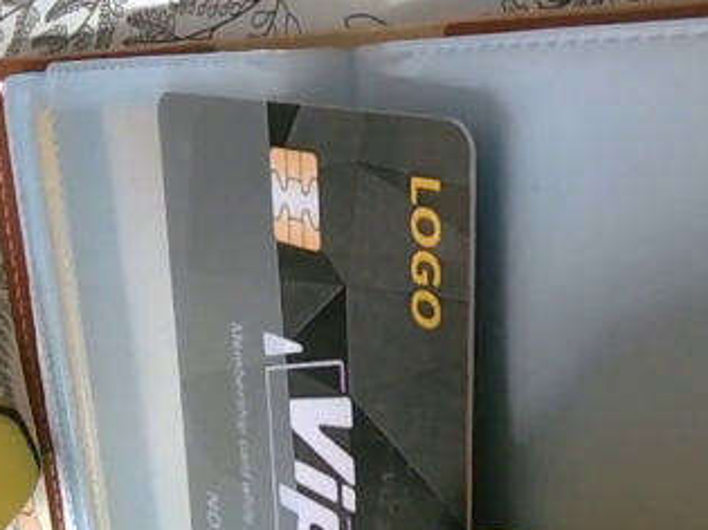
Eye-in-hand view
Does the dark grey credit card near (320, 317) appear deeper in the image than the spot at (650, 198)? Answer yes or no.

yes

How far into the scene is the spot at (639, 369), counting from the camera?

7.3 centimeters

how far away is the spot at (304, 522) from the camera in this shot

10.8 centimeters

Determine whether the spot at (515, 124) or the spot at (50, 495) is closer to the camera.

the spot at (515, 124)

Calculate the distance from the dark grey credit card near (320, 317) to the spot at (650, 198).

4.1 centimeters

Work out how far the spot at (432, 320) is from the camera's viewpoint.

8.6 centimeters

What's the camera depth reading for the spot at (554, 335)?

7.9 centimeters

